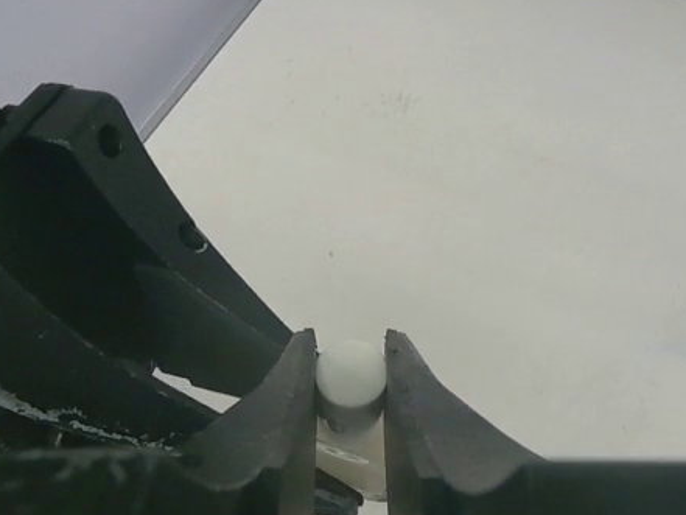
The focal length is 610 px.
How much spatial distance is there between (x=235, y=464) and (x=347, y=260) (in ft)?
1.662

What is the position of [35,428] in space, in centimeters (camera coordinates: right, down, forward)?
(-6.8, 3.8, 13.4)

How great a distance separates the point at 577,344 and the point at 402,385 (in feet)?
1.384

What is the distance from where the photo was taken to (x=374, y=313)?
0.543m

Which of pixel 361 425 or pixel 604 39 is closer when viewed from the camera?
pixel 361 425

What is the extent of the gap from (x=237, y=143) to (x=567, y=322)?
408 mm

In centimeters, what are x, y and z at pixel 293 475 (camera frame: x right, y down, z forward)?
(-0.6, 2.8, 7.7)

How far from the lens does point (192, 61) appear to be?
2.758 feet

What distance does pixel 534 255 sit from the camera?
1.753 ft

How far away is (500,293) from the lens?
1.719ft

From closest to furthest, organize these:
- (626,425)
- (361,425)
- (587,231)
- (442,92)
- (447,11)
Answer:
1. (361,425)
2. (626,425)
3. (587,231)
4. (442,92)
5. (447,11)

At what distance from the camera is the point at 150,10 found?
75.8cm

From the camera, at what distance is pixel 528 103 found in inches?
24.64

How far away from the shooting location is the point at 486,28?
0.697m

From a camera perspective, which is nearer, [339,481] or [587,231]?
[339,481]

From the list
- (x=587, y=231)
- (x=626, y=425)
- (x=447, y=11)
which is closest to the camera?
(x=626, y=425)

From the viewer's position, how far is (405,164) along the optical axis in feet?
2.040

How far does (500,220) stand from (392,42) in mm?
284

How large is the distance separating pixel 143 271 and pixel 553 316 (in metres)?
0.413

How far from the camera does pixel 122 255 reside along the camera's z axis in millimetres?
158

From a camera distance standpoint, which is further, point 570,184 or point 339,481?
point 570,184

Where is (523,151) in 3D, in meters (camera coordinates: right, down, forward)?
(0.178, -0.104, 0.596)

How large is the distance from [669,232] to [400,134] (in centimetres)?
27.8
